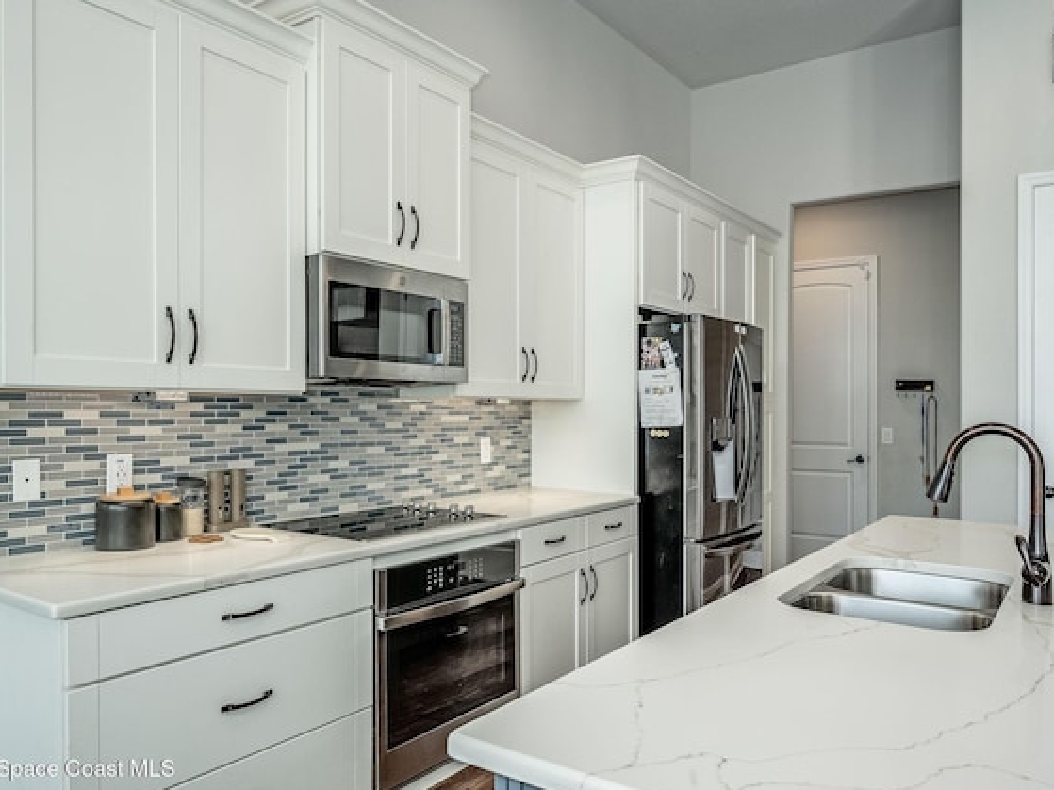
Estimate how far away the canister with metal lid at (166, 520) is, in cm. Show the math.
Edges: (167, 491), (170, 542)
Physical size ≈ 14.2 cm
Apparent size = sqrt((170 - 167)^2 + (542 - 491)^2) = 51 px
Focal length ≈ 820 px
Distance = focal length * physical size / apparent size = 820 * 14.2 / 51 = 228.3 cm
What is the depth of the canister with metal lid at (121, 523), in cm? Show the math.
Edges: (125, 487), (125, 551)
Physical size ≈ 16.9 cm
Apparent size = 551 - 487 = 64 px
Distance = focal length * physical size / apparent size = 820 * 16.9 / 64 = 216.5 cm
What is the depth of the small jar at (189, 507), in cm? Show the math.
Edges: (190, 475), (190, 538)
Physical size ≈ 18.4 cm
Apparent size = 538 - 475 = 63 px
Distance = focal length * physical size / apparent size = 820 * 18.4 / 63 = 239.5 cm
